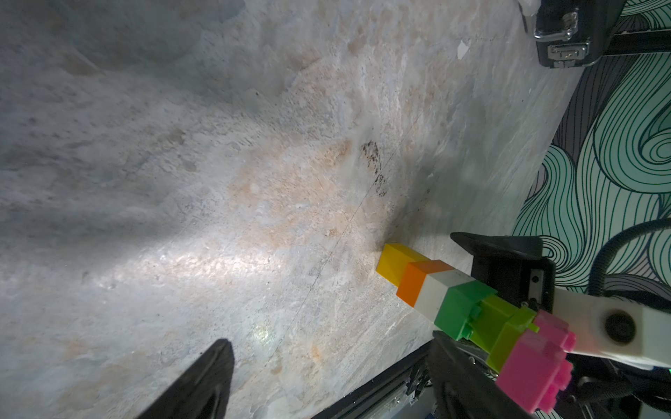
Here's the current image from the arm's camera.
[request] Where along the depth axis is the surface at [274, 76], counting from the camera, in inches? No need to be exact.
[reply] Looks like 5 in.
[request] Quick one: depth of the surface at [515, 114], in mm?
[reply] 365 mm or so.
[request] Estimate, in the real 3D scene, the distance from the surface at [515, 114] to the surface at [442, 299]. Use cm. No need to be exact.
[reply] Around 34 cm.
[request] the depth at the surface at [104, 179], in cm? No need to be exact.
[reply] 10 cm, roughly.
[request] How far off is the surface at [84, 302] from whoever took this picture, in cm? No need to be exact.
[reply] Close to 11 cm.
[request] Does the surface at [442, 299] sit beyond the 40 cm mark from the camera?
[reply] nope
